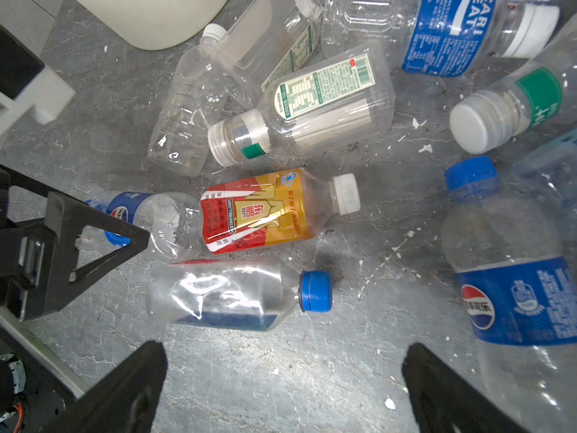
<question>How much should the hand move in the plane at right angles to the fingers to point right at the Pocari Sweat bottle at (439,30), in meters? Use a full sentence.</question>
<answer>Along its own axes, the gripper should go toward the Pocari Sweat bottle at (439,30) by 0.114 meters right and 0.116 meters up.</answer>
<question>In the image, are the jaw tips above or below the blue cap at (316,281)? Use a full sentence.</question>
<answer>The jaw tips appear below the blue cap at (316,281) in the image.</answer>
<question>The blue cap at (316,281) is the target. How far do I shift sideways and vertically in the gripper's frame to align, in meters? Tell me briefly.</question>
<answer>Go 0.026 meters right and 0.044 meters down.</answer>
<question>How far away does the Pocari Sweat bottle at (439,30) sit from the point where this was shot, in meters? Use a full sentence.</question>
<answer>The image puts the Pocari Sweat bottle at (439,30) at a depth of 0.179 meters.</answer>
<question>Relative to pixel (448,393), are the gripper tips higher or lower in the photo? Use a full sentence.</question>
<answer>In the photo, the gripper tips appear higher than pixel (448,393).</answer>
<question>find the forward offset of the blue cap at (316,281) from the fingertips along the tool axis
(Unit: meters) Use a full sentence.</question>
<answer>Projected onto the approach axis, the distance from the fingertips to the blue cap at (316,281) comes to 0.087 meters.</answer>
